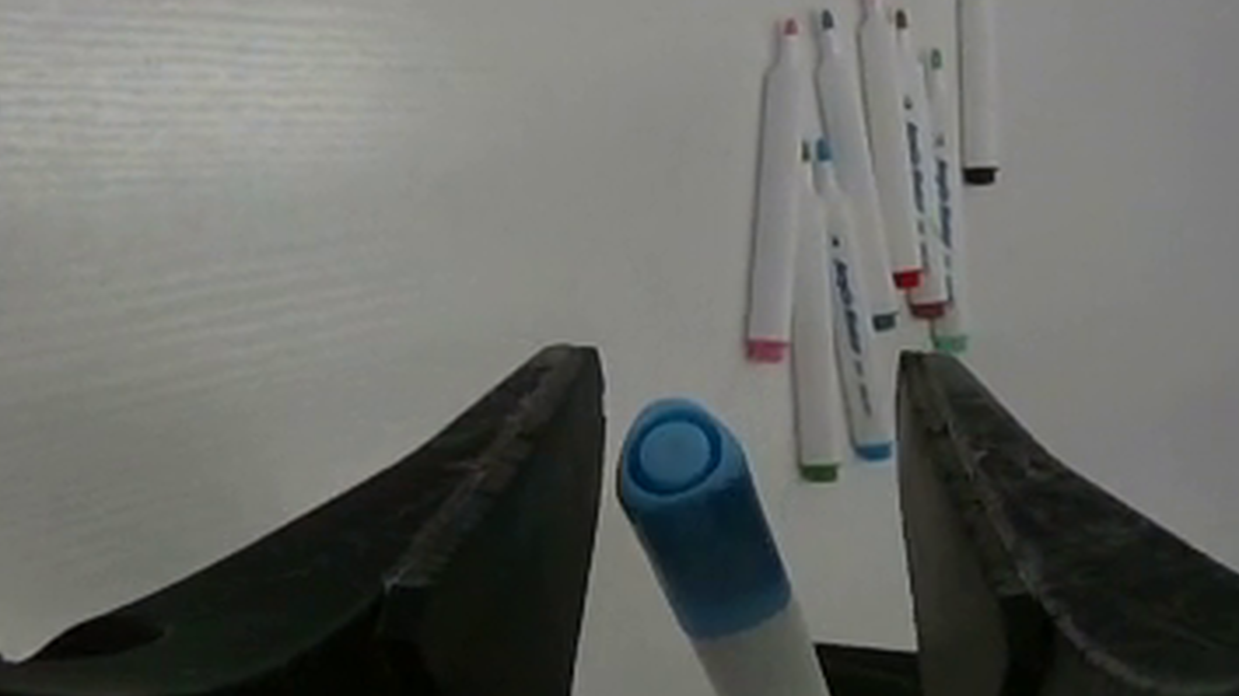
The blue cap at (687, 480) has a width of 1 cm.
